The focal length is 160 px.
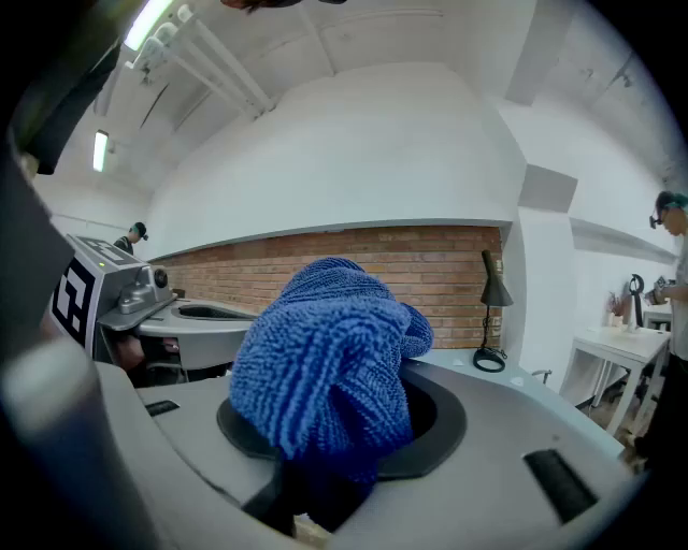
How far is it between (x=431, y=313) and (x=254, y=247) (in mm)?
1267

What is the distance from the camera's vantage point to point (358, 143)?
80.7 cm

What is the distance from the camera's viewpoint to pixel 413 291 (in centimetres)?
83.0

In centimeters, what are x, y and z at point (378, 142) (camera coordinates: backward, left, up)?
(-77.8, -19.5, 75.1)

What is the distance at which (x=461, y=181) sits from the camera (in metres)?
0.67

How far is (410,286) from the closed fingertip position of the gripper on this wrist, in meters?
0.81

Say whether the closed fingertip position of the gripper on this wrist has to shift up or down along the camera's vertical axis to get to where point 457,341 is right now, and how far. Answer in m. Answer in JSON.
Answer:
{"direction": "down", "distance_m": 0.319}

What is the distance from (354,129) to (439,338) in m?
1.33

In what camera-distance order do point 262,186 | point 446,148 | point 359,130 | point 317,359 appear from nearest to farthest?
point 317,359
point 446,148
point 359,130
point 262,186

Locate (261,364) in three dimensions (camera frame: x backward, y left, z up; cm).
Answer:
(-5.2, 3.1, -3.4)

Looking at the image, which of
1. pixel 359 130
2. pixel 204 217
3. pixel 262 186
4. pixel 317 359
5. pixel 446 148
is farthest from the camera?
pixel 204 217

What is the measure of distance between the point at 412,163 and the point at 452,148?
10.71 inches

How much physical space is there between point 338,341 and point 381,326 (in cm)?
1.8

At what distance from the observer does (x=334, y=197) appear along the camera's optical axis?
2.719ft

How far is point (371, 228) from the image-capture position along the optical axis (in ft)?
2.98

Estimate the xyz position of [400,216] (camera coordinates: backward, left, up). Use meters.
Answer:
(-0.747, -0.270, 0.275)

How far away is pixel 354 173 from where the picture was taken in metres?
0.81

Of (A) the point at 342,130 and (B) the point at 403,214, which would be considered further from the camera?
(A) the point at 342,130

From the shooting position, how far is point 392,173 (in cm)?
75.9

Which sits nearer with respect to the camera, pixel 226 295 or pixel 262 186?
pixel 262 186

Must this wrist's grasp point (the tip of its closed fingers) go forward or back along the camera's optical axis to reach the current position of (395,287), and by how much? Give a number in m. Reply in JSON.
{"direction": "forward", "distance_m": 0.751}

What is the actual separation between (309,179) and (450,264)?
93.4 centimetres

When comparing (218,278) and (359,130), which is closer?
(359,130)

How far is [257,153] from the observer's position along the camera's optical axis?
39.34 inches

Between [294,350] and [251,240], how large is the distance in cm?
121.8

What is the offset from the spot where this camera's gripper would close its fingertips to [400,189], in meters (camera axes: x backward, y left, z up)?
(-0.645, -0.289, 0.476)

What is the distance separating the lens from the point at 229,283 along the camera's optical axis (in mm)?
1196
